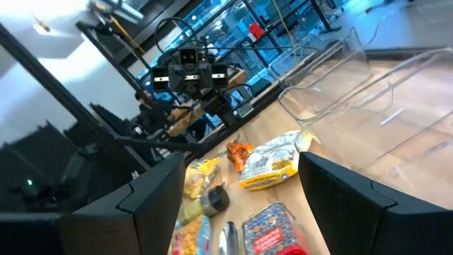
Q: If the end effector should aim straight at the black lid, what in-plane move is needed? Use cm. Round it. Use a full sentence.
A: To aim the arm at the black lid, jog it 3 cm left and 22 cm down.
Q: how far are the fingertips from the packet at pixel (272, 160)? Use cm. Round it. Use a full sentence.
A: The Euclidean distance from the gripper fingertips to the packet at pixel (272, 160) is 30 cm.
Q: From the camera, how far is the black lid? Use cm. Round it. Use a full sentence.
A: Along the camera's viewing axis, the black lid is 44 cm out.
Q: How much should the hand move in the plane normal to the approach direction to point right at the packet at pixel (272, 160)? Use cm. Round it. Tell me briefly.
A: Go 7 cm right and 14 cm down.
